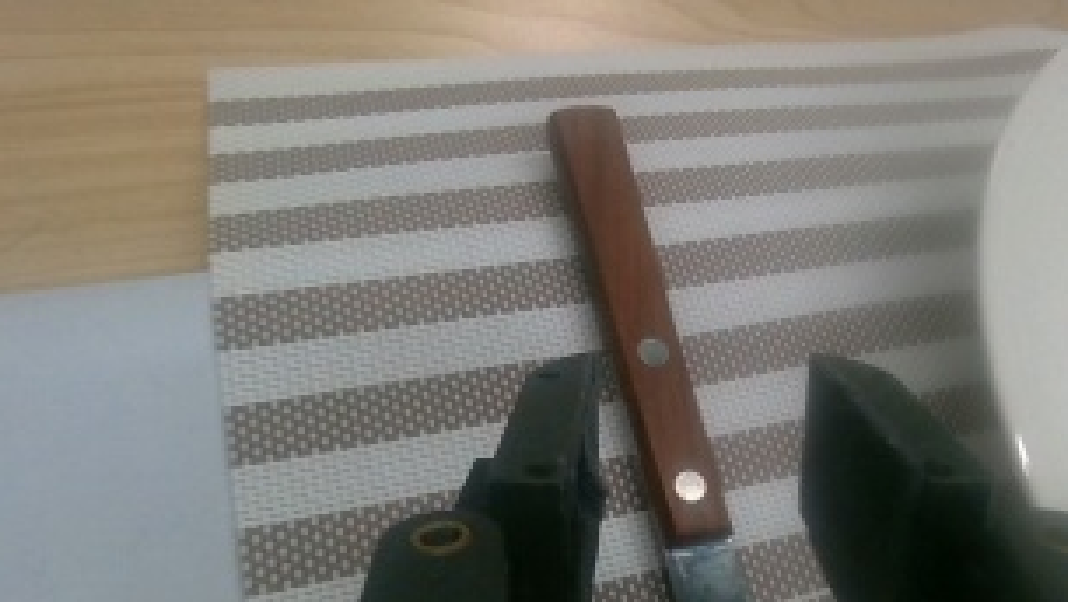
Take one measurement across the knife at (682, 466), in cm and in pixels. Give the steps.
Real size ≈ 1.3 cm
Edges: (645, 477), (713, 458)
Size in the image = sqrt((713 - 645)^2 + (477 - 458)^2) = 71 px
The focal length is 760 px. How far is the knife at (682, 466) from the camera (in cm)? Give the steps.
Distance from the camera = focal length * real size / size in the image = 760 * 1.3 / 71 = 13.9 cm
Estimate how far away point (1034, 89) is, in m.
0.160
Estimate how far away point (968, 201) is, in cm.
19.2
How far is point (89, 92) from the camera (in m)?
0.179
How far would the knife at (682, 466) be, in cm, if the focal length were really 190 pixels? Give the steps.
Distance from the camera = focal length * real size / size in the image = 190 * 1.3 / 71 = 3.5 cm
